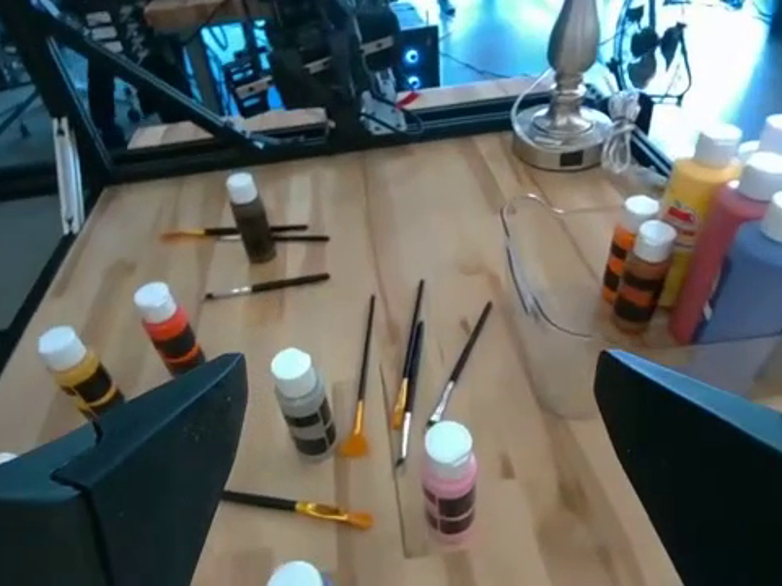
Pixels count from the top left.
### whats the distance gripper tips -> the pink bottle at [740, 202]
Approximately 14 inches

### What distance is the tall yellow bottle at [707, 170] from the camera at?
Approximately 15 inches

### How far to the left or right of where the gripper is pointing is the tall yellow bottle at [707, 170]?
Right: 9 inches

